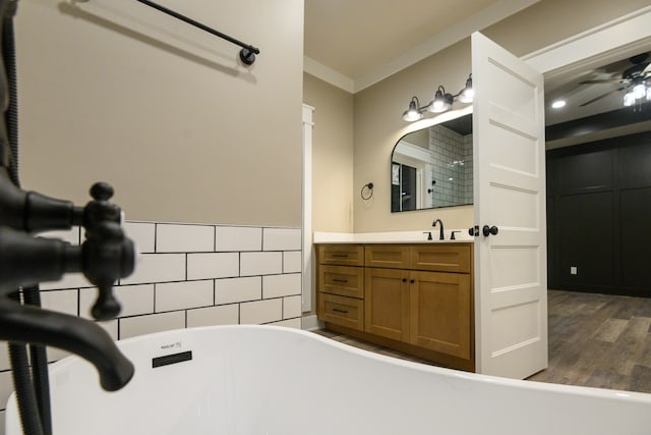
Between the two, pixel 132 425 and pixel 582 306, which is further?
pixel 582 306

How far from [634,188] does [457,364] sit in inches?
179

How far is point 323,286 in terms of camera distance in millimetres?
3002

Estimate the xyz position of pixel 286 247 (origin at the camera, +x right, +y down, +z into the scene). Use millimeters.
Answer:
(-155, 116, 1302)

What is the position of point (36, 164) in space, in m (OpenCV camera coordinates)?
(-0.74, -0.14, 0.84)

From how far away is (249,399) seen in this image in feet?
3.15

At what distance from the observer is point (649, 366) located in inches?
84.4

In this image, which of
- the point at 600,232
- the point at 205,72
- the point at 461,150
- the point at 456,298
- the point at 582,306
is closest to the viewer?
the point at 205,72

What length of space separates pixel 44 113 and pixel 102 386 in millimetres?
930

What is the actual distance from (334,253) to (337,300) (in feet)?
1.33

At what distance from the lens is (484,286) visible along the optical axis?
1771 mm

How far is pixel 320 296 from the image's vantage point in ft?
9.91

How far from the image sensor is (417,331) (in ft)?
7.32

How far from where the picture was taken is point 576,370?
2088 millimetres

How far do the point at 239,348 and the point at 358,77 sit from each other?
3185 millimetres

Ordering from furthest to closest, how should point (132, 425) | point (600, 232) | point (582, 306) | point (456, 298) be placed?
point (600, 232) → point (582, 306) → point (456, 298) → point (132, 425)

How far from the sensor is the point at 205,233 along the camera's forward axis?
109cm

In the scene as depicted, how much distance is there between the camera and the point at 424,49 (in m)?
2.91

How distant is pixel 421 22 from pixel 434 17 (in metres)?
0.11

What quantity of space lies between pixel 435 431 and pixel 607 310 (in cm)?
435

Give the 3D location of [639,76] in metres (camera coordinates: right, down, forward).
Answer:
(2.83, -1.27, 2.98)

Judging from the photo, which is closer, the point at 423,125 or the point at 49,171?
the point at 49,171
